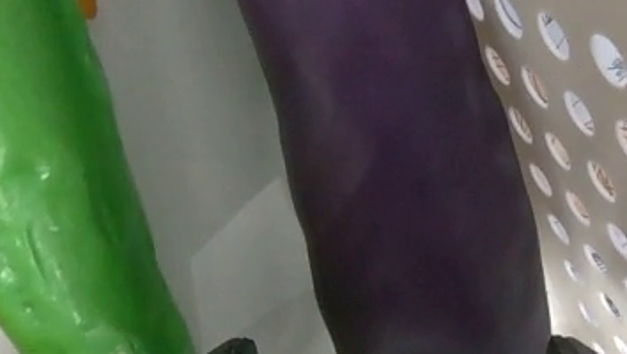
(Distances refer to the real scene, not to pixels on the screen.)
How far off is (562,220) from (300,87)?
0.07 meters

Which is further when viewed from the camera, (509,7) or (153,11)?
(153,11)

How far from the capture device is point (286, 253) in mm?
189

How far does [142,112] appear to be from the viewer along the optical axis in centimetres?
16.9

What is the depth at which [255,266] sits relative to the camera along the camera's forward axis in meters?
0.19

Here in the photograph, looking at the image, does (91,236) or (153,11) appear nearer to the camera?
(91,236)

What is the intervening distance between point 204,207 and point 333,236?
0.04 m

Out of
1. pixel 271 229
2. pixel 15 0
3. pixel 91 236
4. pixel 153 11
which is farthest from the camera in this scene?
pixel 271 229

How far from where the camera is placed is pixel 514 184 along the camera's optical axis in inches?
5.90

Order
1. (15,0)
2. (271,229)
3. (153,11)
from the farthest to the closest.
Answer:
(271,229)
(153,11)
(15,0)

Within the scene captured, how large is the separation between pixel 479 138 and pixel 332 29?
0.111 feet

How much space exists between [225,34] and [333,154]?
43mm

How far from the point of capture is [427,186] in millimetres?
139

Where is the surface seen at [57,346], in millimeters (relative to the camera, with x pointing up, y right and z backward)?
(-32, -47, -146)

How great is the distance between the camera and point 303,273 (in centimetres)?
19.2

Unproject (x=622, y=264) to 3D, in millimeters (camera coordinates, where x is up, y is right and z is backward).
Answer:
(-17, 61, -145)

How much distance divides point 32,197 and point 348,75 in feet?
0.18

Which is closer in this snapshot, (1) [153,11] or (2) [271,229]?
(1) [153,11]

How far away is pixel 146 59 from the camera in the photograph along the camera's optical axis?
165 millimetres

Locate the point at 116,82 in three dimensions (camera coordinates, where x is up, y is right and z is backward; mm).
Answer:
(19, -40, -165)

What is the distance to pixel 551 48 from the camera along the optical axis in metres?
0.12

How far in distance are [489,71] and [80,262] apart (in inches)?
3.45

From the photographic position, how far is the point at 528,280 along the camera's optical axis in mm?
156
